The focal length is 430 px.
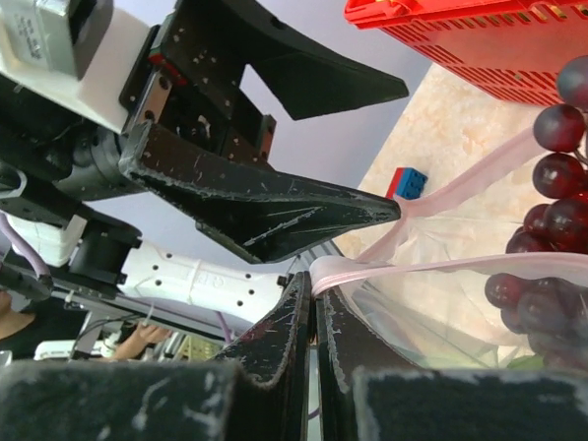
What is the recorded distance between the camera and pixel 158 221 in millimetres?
793

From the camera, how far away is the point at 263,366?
72 mm

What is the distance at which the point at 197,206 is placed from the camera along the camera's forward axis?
18.8 cm

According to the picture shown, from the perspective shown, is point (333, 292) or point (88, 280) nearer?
point (333, 292)

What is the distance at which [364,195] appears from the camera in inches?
7.80

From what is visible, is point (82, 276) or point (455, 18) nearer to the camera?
point (455, 18)

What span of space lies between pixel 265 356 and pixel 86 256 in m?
0.494

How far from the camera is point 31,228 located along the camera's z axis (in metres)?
0.397

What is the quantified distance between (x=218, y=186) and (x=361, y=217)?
0.070 meters

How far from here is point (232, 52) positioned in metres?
0.231

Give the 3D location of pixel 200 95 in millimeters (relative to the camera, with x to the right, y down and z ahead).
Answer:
(-45, -60, 210)

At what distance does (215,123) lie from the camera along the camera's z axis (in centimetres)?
22.4

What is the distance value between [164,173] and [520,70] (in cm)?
36.8

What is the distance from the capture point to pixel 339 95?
24.7 cm

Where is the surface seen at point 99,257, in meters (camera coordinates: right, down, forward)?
(-0.227, 0.043, 0.517)

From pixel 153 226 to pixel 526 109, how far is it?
0.633m

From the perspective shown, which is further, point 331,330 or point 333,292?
point 333,292
